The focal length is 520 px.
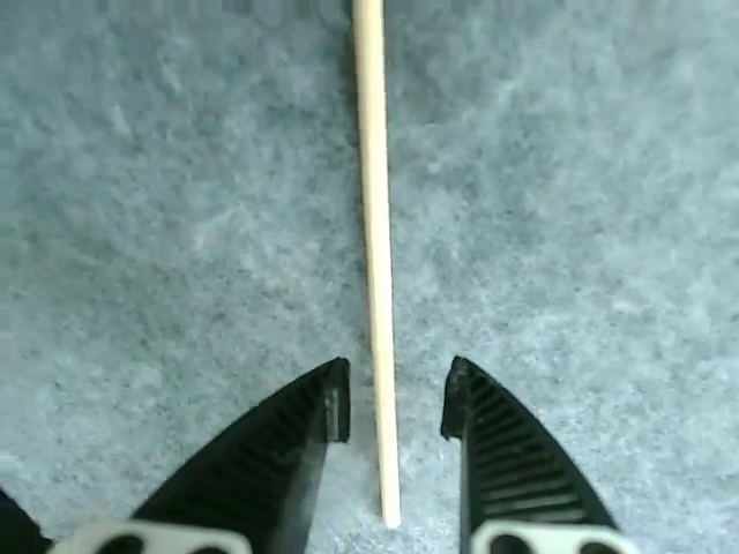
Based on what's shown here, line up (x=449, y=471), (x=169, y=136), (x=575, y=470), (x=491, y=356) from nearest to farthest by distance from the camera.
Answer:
1. (x=575, y=470)
2. (x=169, y=136)
3. (x=491, y=356)
4. (x=449, y=471)

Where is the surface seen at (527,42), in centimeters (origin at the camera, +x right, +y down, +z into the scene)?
(3.0, -4.8, 10.7)

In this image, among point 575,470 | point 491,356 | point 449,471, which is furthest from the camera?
point 449,471

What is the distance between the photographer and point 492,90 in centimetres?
11.2

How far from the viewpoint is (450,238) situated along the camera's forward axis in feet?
0.418

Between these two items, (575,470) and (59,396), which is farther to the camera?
(59,396)

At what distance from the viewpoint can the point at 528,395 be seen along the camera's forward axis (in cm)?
14.9

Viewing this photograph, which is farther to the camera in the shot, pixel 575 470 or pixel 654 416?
pixel 654 416

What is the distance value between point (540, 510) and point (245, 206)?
0.298 ft

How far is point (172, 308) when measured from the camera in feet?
0.459

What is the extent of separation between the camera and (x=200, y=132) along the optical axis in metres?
0.119

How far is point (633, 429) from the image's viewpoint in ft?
0.502

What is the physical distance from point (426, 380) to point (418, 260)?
0.124ft

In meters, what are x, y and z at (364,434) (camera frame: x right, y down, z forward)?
(-0.005, 0.048, 0.158)

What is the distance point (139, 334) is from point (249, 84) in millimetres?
76

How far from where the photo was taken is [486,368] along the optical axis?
0.145 metres

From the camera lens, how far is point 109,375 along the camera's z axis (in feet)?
0.495

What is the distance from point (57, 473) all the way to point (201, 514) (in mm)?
124

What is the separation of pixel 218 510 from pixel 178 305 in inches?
2.84

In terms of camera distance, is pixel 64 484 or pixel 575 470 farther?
pixel 64 484

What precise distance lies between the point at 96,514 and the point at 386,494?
101mm

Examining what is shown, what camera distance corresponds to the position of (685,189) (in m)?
0.119

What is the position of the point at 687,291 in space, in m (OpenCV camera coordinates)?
(0.076, 0.004, 0.131)
